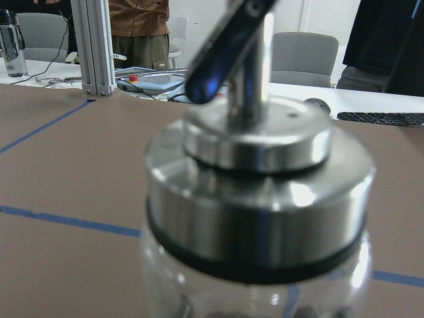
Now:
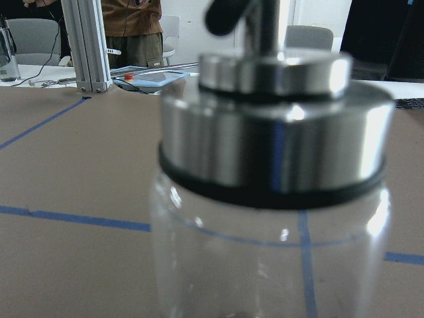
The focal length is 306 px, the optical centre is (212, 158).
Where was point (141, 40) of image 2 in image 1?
[147, 40]
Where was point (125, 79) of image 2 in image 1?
[130, 80]
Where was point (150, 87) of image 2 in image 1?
[154, 90]
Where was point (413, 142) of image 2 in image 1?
[403, 161]
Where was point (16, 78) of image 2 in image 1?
[23, 74]
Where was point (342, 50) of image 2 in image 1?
[345, 60]
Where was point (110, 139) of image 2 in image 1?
[111, 144]
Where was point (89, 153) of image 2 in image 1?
[90, 157]
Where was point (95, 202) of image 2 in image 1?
[94, 207]
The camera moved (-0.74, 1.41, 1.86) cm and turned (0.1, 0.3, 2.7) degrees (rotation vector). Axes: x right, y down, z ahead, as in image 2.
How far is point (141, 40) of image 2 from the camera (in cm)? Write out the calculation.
Same point in image 1: (147, 40)
Lens distortion: small
Without the rotation = (147, 40) rotated by (-0.1, -0.3, -2.7) degrees = (140, 44)
Disparity in y = 44 - 40 = 4 px, too small to triangulate
Depth by eye ≈ 156.7 cm
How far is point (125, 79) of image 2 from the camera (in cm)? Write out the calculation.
Same point in image 1: (130, 80)
Lens distortion: small
Without the rotation = (130, 80) rotated by (-0.1, -0.3, -2.7) degrees = (125, 84)
Disparity in y = 84 - 79 = 5 px, too small to triangulate
Depth by eye ≈ 102.3 cm
